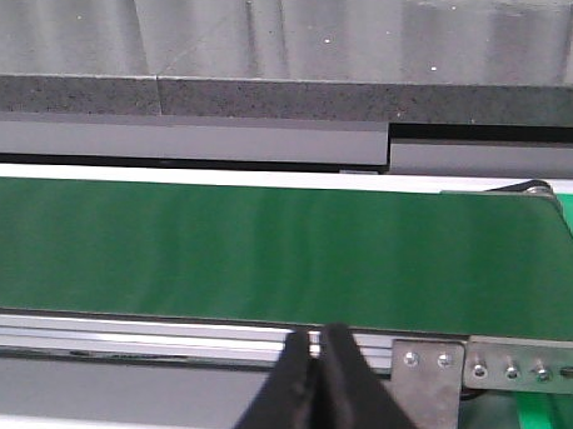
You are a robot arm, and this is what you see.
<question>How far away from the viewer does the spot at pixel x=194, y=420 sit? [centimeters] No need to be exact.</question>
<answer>34</answer>
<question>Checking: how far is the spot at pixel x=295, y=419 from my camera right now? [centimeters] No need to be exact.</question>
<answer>8</answer>
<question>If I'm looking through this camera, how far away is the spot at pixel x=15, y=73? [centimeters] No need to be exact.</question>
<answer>61</answer>
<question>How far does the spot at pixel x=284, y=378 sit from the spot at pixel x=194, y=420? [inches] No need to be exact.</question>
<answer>11</answer>
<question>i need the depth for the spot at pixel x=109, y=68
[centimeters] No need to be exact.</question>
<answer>62</answer>
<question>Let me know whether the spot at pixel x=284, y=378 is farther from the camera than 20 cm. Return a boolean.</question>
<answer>false</answer>
